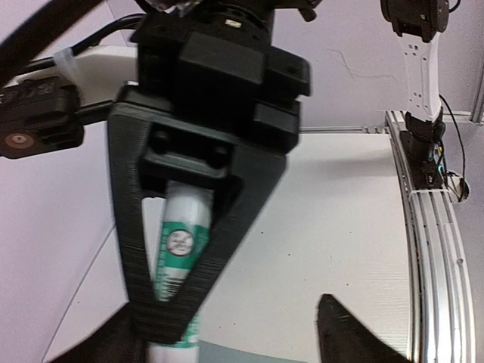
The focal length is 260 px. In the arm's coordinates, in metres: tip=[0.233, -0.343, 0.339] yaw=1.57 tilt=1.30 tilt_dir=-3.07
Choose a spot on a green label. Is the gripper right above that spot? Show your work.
Green label: pixel (179, 250)
Where the gripper would land: (234, 310)
Offset right in the picture ≈ -0.011 m
Offset up in the picture ≈ 0.011 m
Picture right, in the arm's axes = (cos(yaw), sin(yaw)) = (cos(1.57), sin(1.57)) = (0.001, 1.000)
Picture up, in the arm's axes = (-sin(yaw), cos(yaw)) = (-1.000, 0.001)
Move = offset right × picture right + offset up × picture up = -0.011 × (0.001, 1.000) + 0.011 × (-1.000, 0.001) = (-0.011, -0.011) m
New position = tip + move = (0.233, -0.343) + (-0.011, -0.011) = (0.222, -0.354) m
Distance to move = √((-0.011)² + (-0.011)²) = 0.016 m
Lined up (within 0.02 m)? 0.016 < 0.02, so yes
